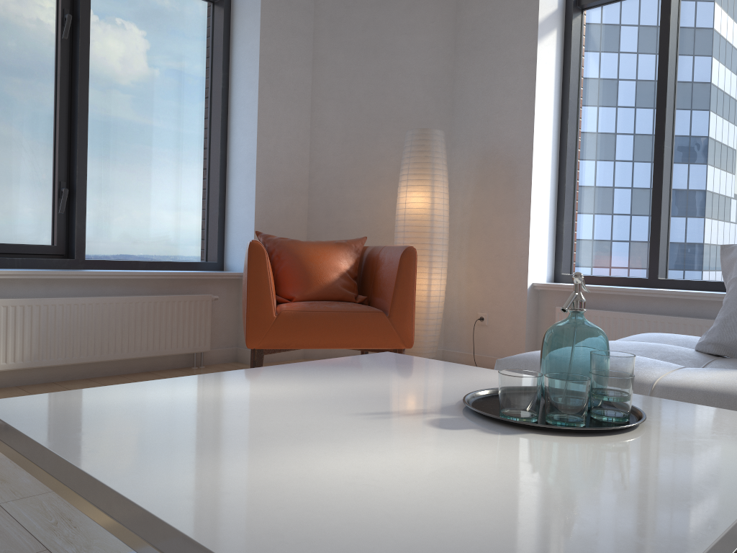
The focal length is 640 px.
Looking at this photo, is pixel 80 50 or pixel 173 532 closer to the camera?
pixel 173 532

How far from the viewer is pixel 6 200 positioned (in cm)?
353

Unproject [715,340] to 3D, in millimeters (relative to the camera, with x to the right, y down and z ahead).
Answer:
(1205, 221, 2219)

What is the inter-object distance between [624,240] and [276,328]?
2355 mm

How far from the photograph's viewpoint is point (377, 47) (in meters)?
4.46

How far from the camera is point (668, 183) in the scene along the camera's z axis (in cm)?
389

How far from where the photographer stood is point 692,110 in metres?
3.82

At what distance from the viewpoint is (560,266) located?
14.0 ft

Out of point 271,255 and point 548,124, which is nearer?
point 271,255

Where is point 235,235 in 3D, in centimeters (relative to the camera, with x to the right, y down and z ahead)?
(-90, -28, 431)

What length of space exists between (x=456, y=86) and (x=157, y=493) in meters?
4.13

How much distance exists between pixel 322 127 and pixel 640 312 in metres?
2.40

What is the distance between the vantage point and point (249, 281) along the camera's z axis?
123 inches

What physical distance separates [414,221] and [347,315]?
39.1 inches

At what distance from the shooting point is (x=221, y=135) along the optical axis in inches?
171

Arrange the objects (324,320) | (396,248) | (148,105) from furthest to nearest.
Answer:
(148,105), (396,248), (324,320)

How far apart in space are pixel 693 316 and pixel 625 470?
3.02 m

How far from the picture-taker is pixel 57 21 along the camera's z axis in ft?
12.1

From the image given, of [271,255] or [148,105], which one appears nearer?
[271,255]

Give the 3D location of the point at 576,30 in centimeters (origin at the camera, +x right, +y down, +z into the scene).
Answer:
(139, -164, 427)

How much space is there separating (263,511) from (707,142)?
12.7ft

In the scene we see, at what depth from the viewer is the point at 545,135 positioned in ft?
13.6

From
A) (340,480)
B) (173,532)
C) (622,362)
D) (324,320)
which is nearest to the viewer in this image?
(173,532)
